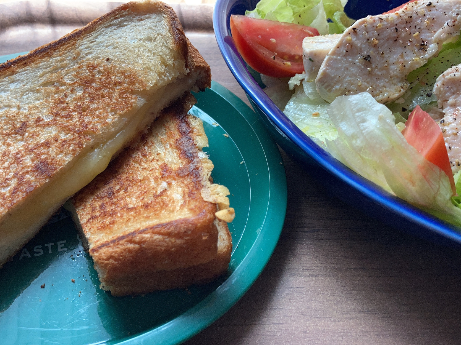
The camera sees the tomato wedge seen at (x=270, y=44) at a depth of 0.23 m.
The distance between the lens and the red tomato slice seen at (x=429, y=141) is 0.18 m.
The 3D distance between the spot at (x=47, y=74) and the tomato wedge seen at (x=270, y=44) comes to 0.12 m.
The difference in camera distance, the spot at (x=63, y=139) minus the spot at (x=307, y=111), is -0.04 m.
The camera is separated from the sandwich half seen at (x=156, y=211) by 0.18 m.
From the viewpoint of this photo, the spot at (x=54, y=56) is 0.22 m away.
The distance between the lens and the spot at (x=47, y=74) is 0.21 m.
